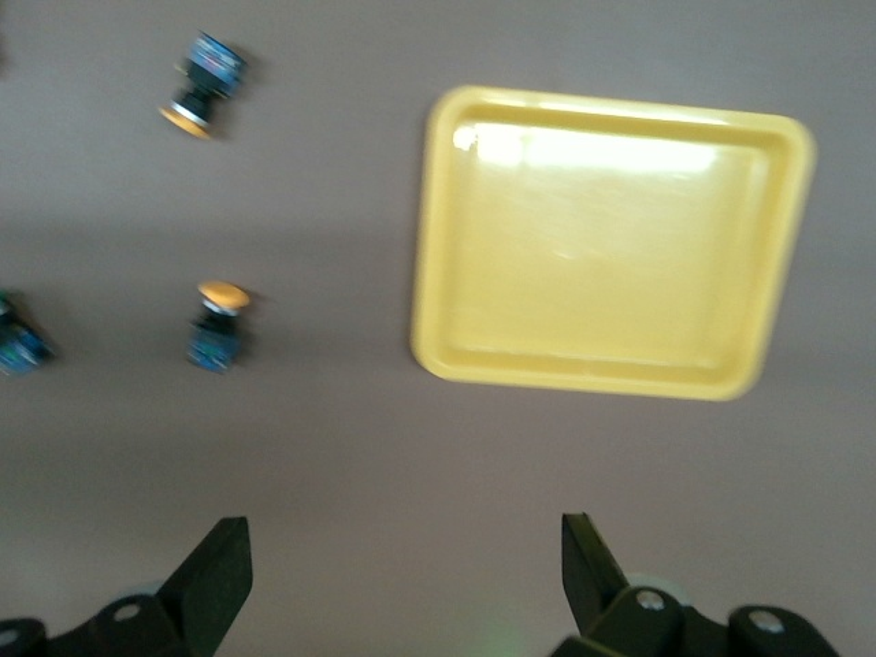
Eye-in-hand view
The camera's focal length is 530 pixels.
Work out how much the end effector should move sideways and vertically to point at the yellow-capped button near (226,294). Give it in meters. Round it. Number only. Positive means left and down. (0.19, -0.05)
Give the sideways, vertical and forward/back distances from the fingertips to the tray near (607,240). Give it in meters. Round it. Number only. Count left and down and forward as positive. (-0.17, -0.11, 0.35)
Teleop check — nudging the hand 0.56m forward, would it still be short of the yellow-capped button near (226,294)? No.
